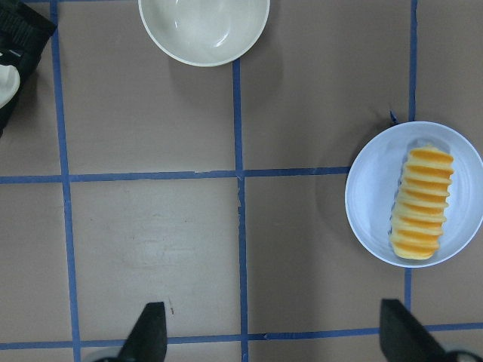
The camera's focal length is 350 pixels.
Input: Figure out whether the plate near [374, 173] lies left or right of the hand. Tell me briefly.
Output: Right, no doubt.
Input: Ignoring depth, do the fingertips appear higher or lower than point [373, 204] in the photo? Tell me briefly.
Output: In the photo, the fingertips appear lower than point [373, 204].
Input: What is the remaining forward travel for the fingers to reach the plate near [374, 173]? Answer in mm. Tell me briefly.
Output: Close to 339 mm.
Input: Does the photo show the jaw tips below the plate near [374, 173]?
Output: Yes.
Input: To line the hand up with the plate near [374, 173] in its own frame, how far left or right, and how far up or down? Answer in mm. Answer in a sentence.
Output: It's 169 mm right and 32 mm up.
